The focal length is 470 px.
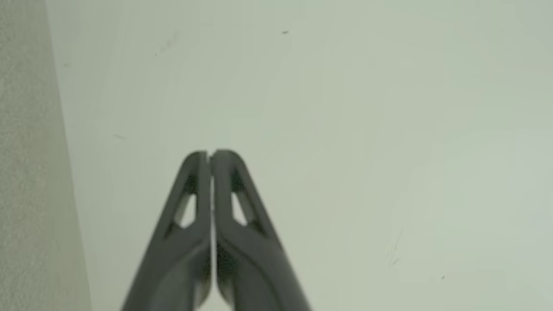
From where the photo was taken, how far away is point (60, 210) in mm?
413

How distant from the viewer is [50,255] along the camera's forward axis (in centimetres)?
38.7

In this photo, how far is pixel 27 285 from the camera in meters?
0.327

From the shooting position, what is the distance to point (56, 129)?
0.392m

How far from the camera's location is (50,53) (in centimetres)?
36.9
